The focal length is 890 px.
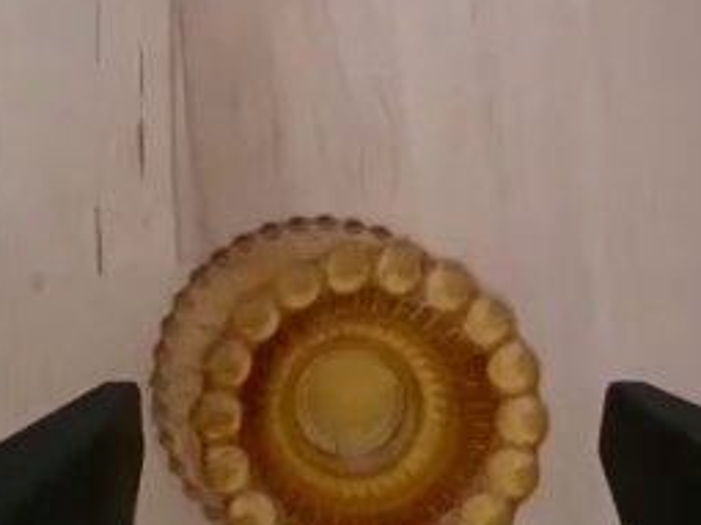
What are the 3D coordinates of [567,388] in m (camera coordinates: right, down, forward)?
(0.045, 0.027, 0.190)

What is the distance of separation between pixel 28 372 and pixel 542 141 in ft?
0.390

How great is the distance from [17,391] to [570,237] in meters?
0.120

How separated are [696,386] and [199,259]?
0.357ft

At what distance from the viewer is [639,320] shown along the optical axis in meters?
0.193

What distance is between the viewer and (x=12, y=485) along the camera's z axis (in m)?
0.075

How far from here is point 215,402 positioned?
9.4 cm

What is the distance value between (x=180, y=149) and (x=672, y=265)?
0.108m

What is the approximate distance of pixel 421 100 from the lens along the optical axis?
193 mm

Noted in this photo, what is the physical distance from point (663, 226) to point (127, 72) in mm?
120

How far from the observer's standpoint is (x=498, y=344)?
9.7 cm

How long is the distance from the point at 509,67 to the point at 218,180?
0.068 m

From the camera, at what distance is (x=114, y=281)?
7.20 inches

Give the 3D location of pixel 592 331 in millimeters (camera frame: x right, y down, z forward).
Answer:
(51, 15, 192)

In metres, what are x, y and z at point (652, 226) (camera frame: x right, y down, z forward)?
(0.065, -0.008, 0.195)

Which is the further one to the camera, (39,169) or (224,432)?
(39,169)

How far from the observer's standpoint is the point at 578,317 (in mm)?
192

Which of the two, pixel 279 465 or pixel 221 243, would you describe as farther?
pixel 221 243

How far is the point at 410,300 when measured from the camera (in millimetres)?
98

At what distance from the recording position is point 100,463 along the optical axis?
87 mm

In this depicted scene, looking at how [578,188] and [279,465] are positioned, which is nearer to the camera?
[279,465]
